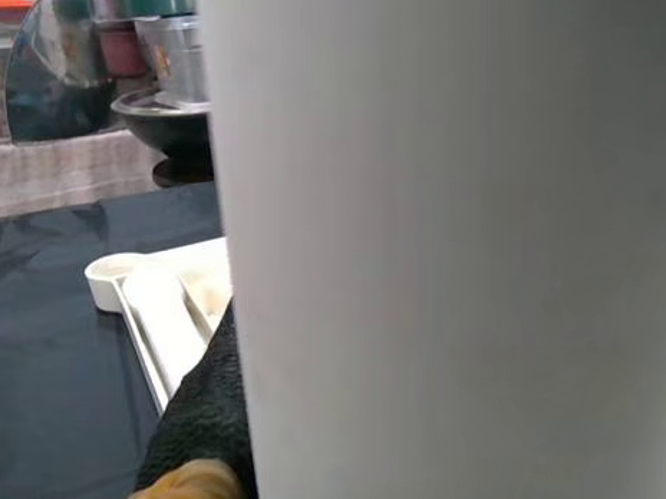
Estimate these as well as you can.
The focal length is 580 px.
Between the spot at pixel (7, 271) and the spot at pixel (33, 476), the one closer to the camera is the spot at pixel (33, 476).
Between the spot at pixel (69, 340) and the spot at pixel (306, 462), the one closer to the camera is the spot at pixel (306, 462).
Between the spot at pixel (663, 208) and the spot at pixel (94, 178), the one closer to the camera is the spot at pixel (663, 208).
